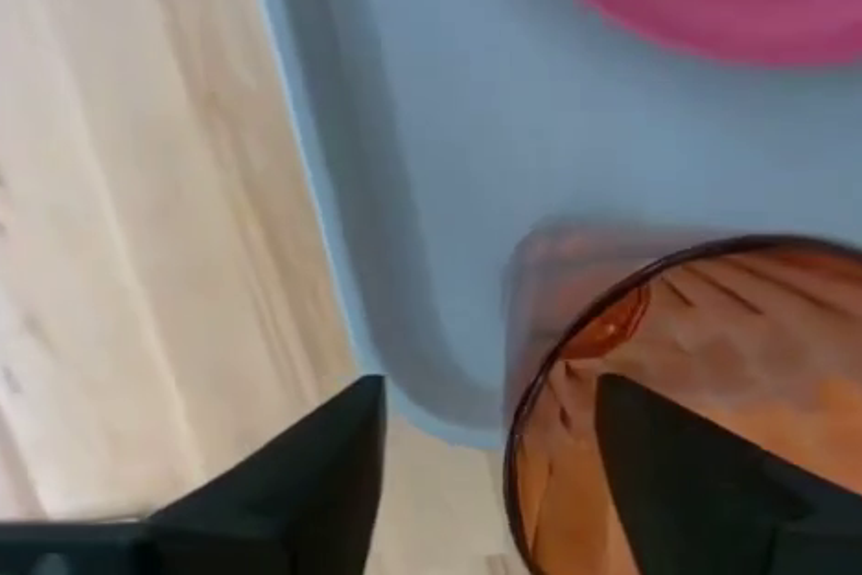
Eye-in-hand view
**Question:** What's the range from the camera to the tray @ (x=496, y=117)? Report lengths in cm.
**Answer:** 24.6

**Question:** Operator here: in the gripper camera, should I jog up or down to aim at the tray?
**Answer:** up

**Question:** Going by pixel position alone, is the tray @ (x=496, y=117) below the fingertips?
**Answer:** no

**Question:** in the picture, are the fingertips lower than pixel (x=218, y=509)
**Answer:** no

